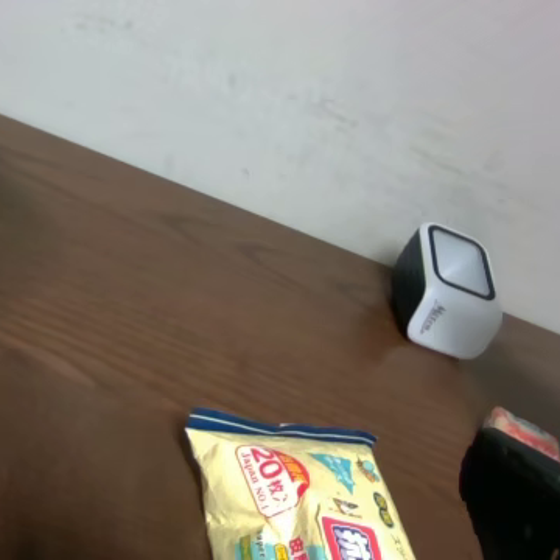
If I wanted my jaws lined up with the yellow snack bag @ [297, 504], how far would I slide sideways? 4.3 cm right
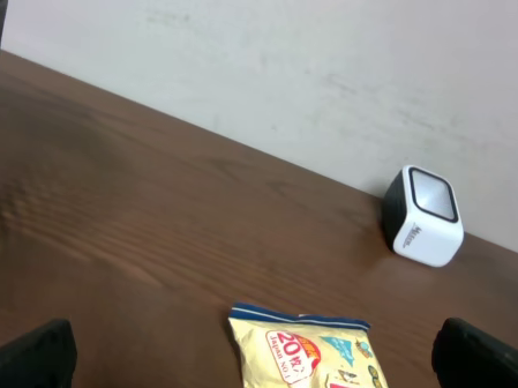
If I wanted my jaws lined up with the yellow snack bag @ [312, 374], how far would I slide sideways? 4.3 cm right
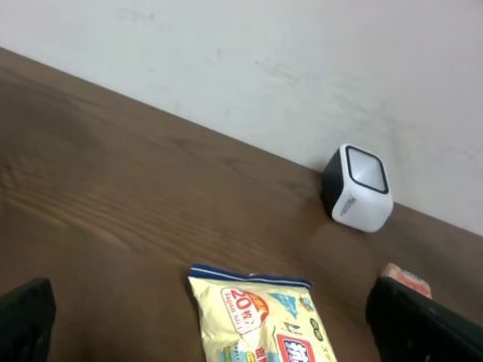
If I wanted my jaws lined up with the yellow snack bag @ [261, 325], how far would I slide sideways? 4.3 cm right
